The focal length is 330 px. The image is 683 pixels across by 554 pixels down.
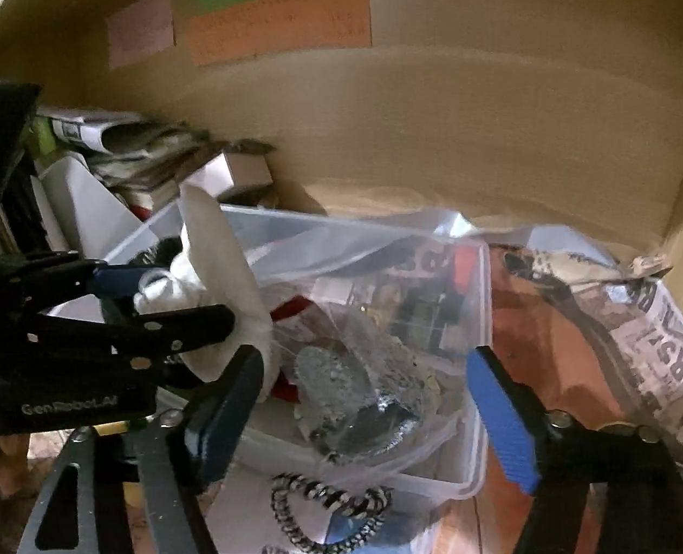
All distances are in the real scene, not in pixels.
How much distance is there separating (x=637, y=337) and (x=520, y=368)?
0.131 metres

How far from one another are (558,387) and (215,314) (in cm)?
21.9

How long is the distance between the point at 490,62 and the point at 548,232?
168 millimetres

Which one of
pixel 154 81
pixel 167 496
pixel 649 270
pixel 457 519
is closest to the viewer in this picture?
pixel 167 496

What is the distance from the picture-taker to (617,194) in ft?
0.740

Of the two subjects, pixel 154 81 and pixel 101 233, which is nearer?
pixel 101 233

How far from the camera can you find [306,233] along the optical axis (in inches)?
10.02

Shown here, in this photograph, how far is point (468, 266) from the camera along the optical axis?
0.225 metres

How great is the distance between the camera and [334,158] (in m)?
0.319

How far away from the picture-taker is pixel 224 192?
11.77 inches

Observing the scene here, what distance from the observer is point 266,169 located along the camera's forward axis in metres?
0.345

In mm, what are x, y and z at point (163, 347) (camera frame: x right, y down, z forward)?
(-70, 28, 116)

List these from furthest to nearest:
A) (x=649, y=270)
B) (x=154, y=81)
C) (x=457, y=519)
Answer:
(x=154, y=81)
(x=649, y=270)
(x=457, y=519)

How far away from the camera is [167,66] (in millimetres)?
307

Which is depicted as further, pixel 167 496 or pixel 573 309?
pixel 573 309

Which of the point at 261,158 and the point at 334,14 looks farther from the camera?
the point at 261,158

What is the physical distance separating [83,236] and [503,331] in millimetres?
413

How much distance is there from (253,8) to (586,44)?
0.307 meters

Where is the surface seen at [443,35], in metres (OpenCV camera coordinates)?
(0.081, -0.198, 0.212)

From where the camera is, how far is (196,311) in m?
0.137

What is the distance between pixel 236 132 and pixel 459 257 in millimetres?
275

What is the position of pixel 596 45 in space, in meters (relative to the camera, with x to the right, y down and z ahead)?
(0.203, -0.189, 0.160)

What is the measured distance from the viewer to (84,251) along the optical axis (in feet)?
0.915
